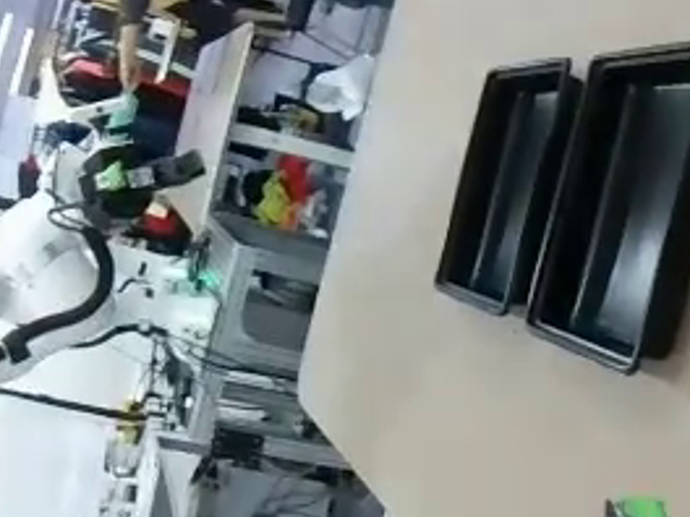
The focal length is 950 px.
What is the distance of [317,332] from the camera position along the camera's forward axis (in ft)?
3.861

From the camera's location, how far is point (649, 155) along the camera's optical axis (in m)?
0.568

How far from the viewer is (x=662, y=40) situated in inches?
22.97

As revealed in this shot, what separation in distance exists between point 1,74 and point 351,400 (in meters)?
6.675

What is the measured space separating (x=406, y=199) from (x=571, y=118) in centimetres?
34.8

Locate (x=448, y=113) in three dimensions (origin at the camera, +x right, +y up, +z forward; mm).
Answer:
(101, 143, 922)

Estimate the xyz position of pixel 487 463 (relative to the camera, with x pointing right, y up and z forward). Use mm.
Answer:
(105, -151, 682)

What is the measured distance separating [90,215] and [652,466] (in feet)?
2.619

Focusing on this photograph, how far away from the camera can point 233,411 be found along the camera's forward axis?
2.854 m

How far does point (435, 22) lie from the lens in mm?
1022

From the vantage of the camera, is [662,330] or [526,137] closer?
[662,330]

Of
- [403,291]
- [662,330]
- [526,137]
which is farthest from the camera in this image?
[403,291]

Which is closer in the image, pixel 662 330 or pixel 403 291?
pixel 662 330

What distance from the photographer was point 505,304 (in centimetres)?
66.2

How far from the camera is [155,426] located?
113.48 inches

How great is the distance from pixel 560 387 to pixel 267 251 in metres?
2.106

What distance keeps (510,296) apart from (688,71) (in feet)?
0.701

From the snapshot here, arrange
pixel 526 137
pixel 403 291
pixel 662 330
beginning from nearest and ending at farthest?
pixel 662 330, pixel 526 137, pixel 403 291

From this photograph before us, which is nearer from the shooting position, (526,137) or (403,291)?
(526,137)

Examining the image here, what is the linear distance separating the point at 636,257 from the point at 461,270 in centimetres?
22.6

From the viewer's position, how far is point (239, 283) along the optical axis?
2672 millimetres

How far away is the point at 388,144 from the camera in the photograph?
107.7cm

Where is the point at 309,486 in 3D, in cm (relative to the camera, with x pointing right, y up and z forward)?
(-13.1, -82.7, 335.6)
